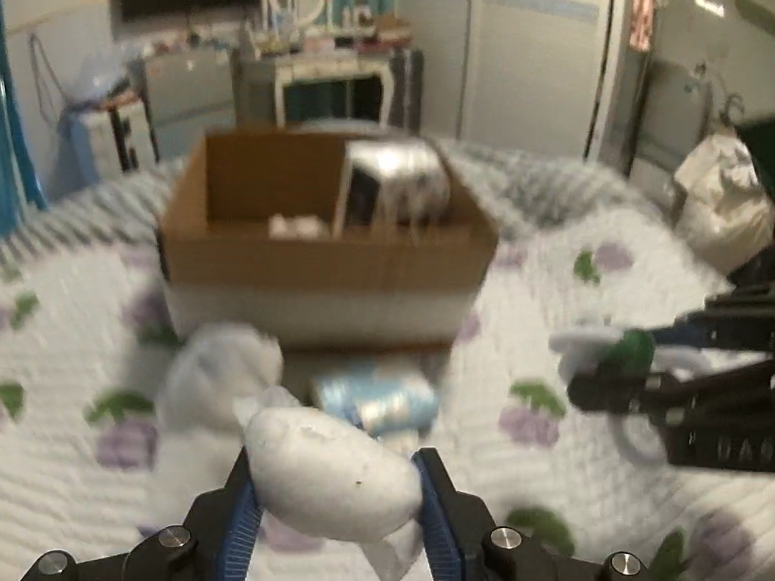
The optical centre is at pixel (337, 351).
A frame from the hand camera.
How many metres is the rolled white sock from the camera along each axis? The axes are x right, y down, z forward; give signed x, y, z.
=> (0.000, 0.031, 0.097)
